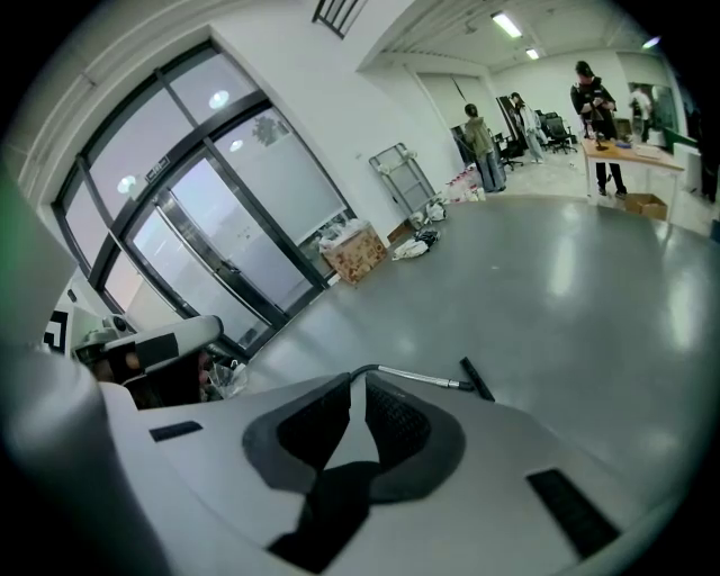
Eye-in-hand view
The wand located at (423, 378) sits 2.6 ft from the camera.
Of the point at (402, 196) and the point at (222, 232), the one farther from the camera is the point at (402, 196).
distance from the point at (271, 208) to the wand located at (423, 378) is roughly 7.3 ft
